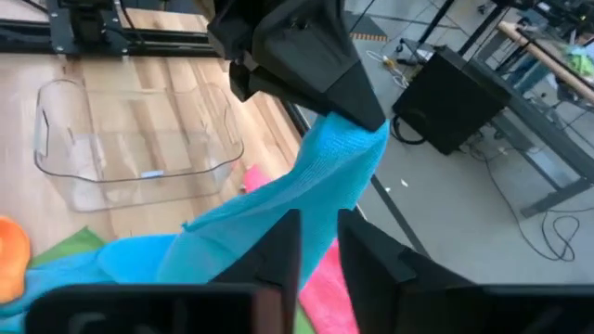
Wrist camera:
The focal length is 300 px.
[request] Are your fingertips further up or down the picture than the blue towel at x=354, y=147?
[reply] down
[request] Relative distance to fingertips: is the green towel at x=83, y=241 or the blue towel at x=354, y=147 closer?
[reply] blue towel
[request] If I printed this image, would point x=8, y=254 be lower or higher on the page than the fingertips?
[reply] lower
